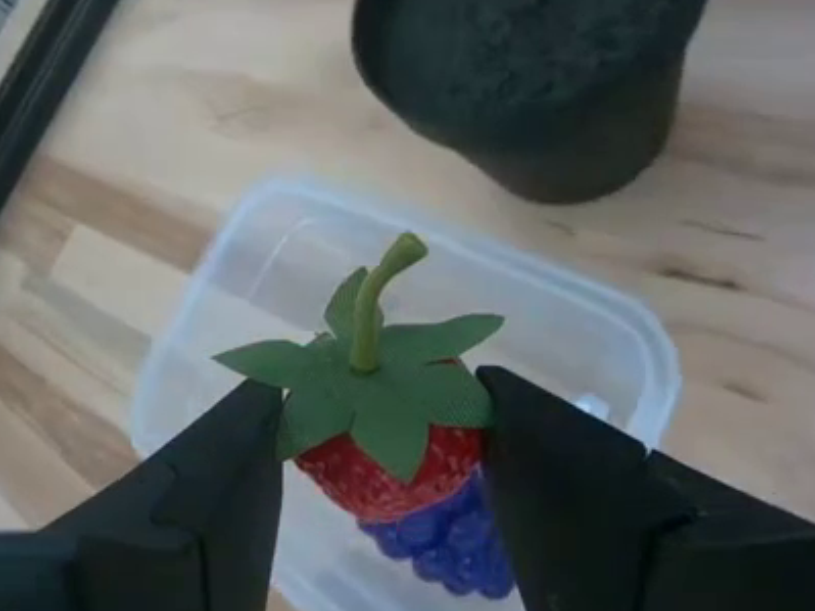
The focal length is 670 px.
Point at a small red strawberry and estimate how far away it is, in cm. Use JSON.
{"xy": [385, 424], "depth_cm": 9.4}
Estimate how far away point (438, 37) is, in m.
0.248
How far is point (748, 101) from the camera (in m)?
0.262
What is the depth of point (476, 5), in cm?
24.4
